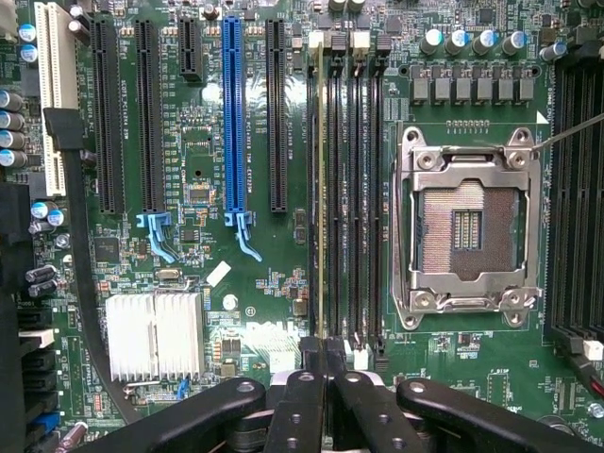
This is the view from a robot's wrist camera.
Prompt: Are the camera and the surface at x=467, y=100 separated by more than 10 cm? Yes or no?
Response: Yes.

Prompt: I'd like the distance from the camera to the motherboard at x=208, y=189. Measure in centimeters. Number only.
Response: 18.7

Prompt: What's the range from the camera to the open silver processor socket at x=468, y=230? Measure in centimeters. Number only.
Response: 18.9

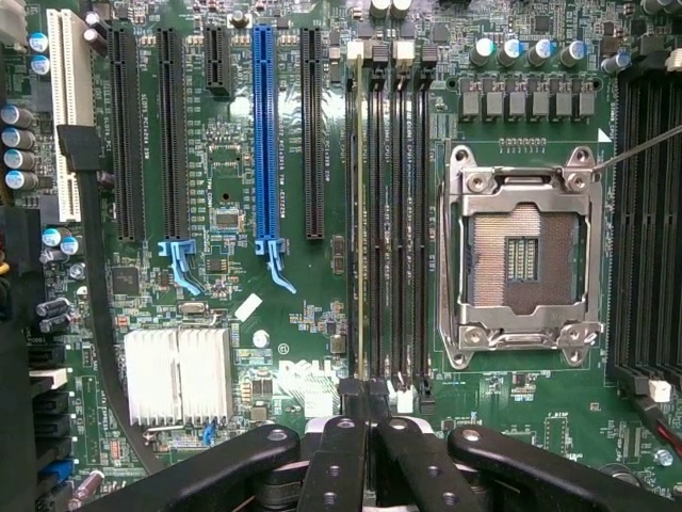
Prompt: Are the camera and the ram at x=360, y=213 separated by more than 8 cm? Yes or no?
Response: Yes.

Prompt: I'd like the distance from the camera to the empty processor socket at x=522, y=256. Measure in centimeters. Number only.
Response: 19.4

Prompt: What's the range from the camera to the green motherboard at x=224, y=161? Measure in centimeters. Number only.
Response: 19.0

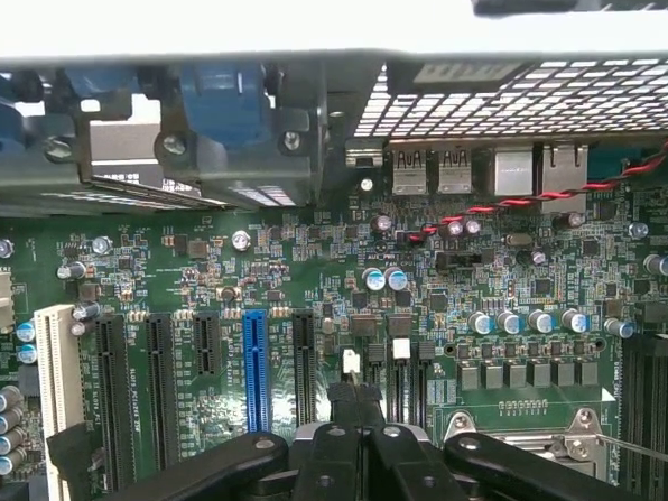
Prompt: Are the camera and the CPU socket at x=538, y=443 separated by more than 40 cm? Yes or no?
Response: No.

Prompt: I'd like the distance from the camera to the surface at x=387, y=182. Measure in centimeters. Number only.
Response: 18.5

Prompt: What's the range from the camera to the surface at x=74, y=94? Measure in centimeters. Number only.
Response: 7.5

